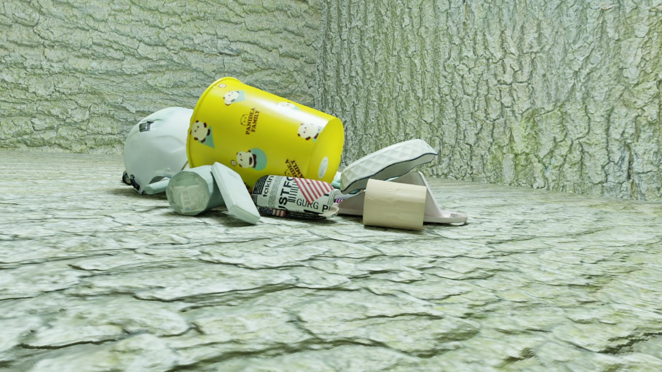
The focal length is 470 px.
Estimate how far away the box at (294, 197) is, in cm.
88.1
